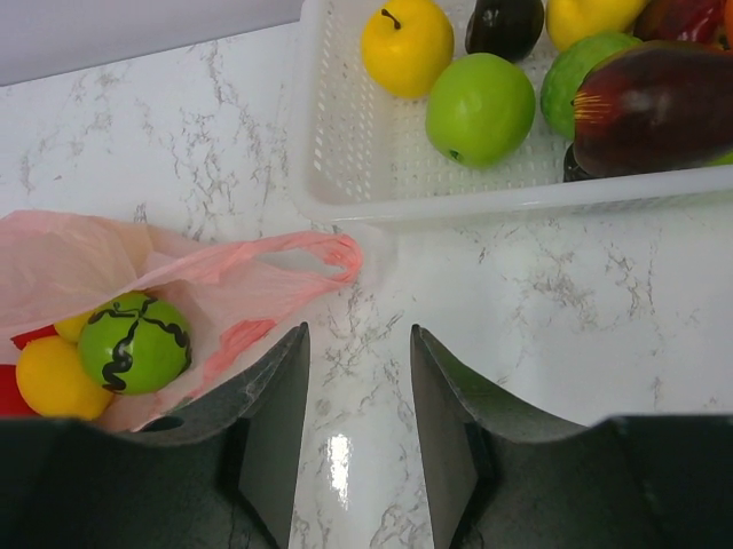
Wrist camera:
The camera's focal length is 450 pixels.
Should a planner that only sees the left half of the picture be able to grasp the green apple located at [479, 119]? no
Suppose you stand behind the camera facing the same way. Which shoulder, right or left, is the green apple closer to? right
